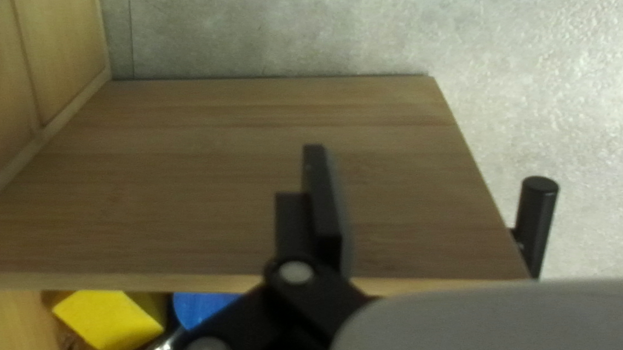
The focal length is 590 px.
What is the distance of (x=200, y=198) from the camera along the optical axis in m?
0.183

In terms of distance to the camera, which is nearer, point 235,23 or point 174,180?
point 174,180

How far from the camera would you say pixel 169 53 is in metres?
0.283

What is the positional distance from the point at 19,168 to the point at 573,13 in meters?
0.237

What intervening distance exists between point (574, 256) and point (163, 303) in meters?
0.216

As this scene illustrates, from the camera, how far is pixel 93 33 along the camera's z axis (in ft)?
0.863

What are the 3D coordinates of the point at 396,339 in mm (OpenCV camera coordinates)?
(11, 21, 79)

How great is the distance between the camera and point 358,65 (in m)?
0.283

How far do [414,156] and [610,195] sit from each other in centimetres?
15.4

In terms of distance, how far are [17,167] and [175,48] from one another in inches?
4.32

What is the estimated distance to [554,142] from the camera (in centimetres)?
29.7

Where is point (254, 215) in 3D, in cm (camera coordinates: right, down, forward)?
(-1.7, 1.2, 17.4)

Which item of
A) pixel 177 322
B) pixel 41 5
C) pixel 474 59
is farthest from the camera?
pixel 474 59

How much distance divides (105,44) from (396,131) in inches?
5.88

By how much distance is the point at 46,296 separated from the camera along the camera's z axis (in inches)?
9.91

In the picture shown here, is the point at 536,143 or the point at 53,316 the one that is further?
the point at 536,143

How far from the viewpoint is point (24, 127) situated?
0.201 m

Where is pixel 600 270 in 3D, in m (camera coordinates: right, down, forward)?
(0.153, 0.051, 0.333)

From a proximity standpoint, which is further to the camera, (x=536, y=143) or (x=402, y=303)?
(x=536, y=143)

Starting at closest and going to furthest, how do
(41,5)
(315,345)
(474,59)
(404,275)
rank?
1. (315,345)
2. (404,275)
3. (41,5)
4. (474,59)

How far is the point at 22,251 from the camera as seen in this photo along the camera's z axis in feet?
0.519

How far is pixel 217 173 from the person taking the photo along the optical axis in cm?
19.7

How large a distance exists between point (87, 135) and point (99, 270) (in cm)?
8.8
